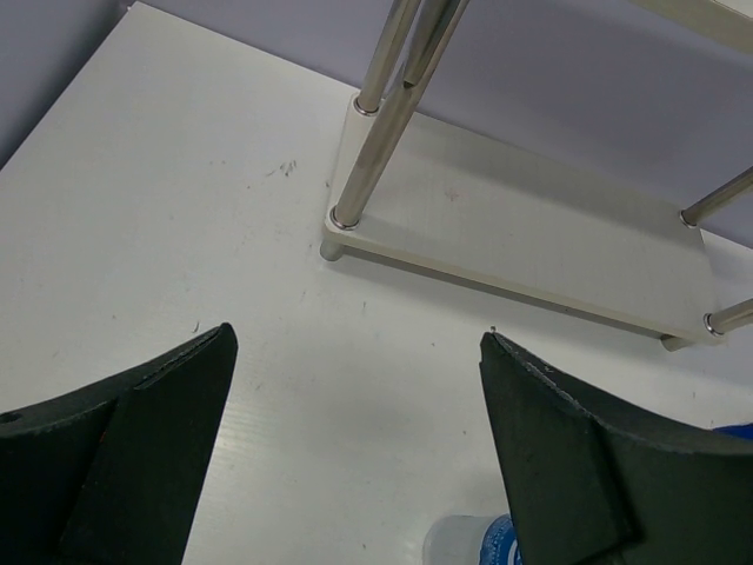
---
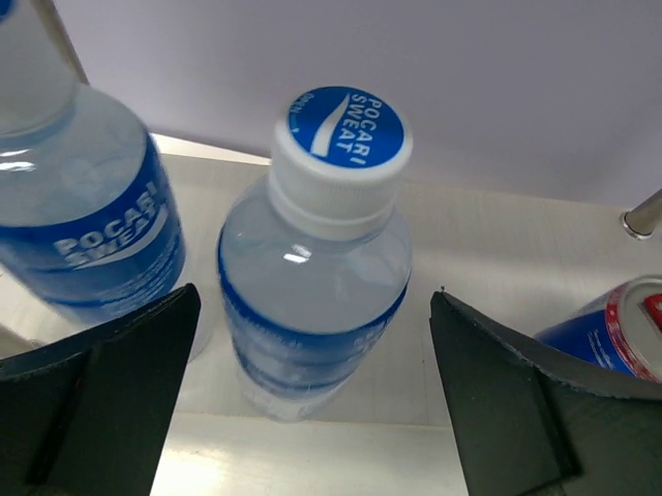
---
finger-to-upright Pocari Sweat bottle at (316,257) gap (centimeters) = 5
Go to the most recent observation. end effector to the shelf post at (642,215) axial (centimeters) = 17
